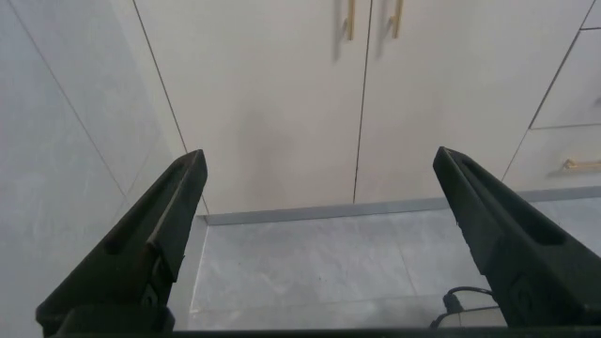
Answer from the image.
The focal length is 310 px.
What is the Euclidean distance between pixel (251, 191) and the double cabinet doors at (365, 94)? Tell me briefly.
Roughly 14.1 inches in a straight line.
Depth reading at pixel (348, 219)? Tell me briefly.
37.2 inches, roughly.
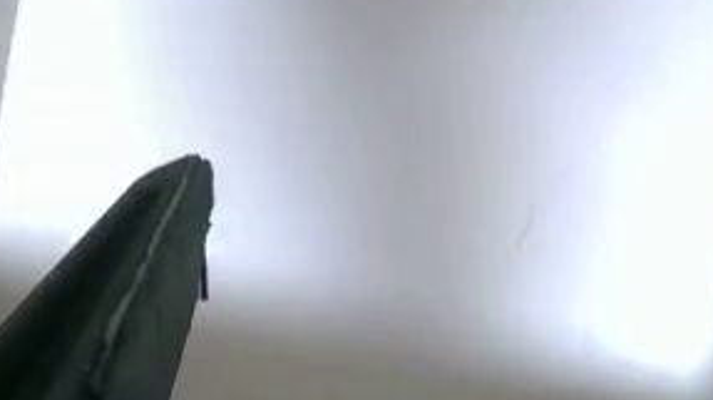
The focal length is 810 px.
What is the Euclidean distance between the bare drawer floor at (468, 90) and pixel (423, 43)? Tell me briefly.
Roughly 1.0 inches in a straight line.
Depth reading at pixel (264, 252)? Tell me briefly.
13.5 inches, roughly.
